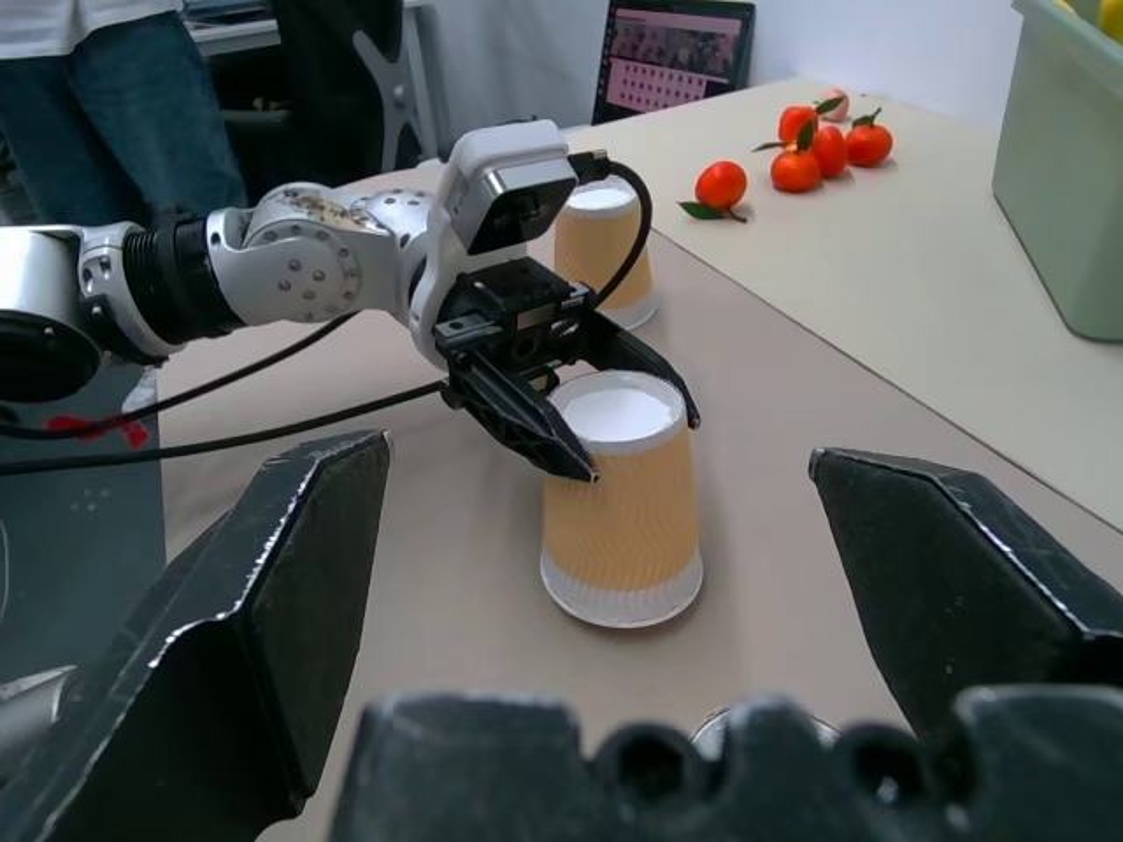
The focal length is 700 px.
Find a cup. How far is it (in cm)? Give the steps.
Location: (622, 562)
Edge pixels: (622, 372), (622, 627)
Apparent size = 627 - 372 = 255 px
Real size: about 10.4 cm
Depth = focal length * real size / apparent size = 700 * 10.4 / 255 = 28.5 cm
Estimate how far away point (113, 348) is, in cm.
33.1
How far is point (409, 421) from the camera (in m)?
0.395
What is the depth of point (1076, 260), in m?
0.406
